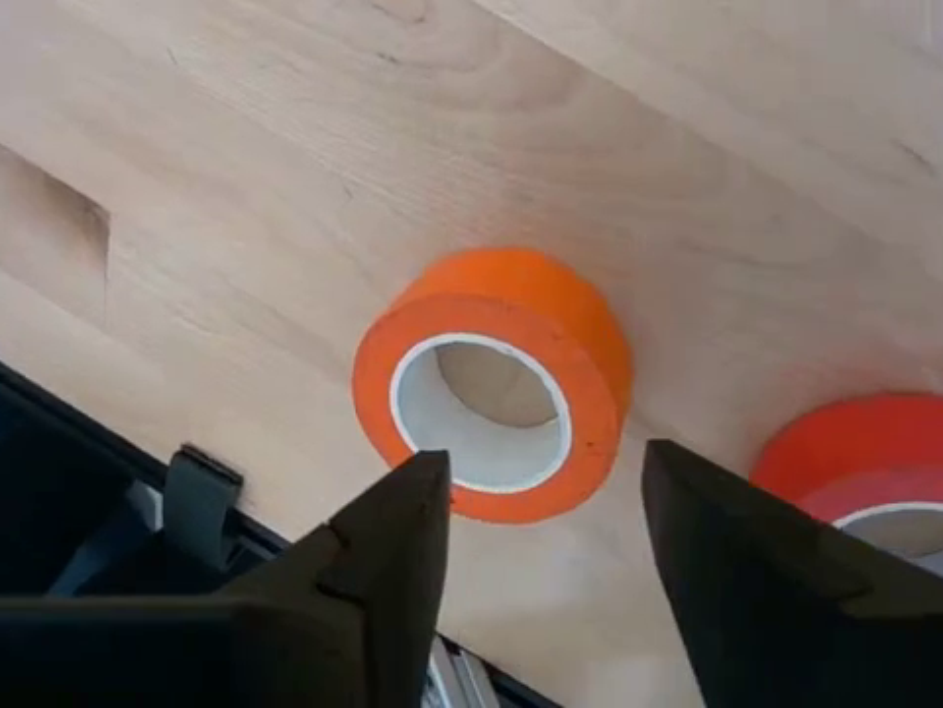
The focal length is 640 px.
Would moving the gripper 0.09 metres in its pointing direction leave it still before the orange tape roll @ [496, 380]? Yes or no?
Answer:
no
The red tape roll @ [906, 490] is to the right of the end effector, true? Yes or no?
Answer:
yes
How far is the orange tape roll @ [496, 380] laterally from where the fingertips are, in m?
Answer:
About 0.007 metres left, I think.
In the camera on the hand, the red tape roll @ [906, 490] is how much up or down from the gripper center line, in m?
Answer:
Moving 0.008 metres down aligns it.
